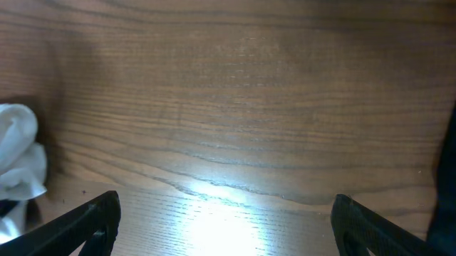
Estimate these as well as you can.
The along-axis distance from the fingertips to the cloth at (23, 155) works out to 17.7 centimeters.
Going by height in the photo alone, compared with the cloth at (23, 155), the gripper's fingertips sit lower.
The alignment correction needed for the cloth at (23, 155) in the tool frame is 26.0 centimeters left and 8.3 centimeters down.
